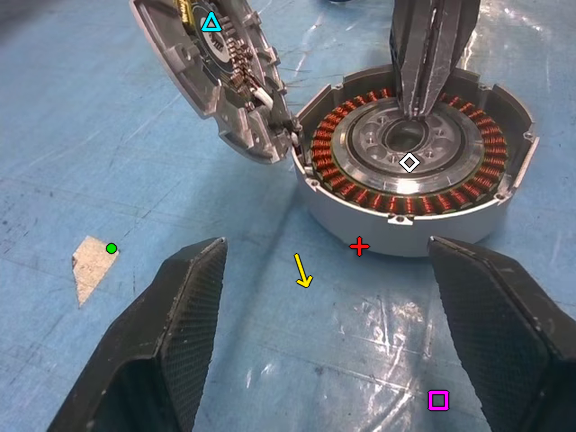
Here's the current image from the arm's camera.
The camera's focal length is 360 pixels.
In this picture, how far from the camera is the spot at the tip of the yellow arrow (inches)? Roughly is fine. ~6 inches
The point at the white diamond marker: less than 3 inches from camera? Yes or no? no
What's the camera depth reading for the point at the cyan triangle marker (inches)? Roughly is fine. ~5 inches
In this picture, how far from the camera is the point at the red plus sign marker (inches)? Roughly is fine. ~5 inches
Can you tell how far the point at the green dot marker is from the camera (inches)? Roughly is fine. ~7 inches
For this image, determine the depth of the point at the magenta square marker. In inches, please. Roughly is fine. ~4 inches
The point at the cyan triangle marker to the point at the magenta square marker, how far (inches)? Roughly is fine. ~6 inches
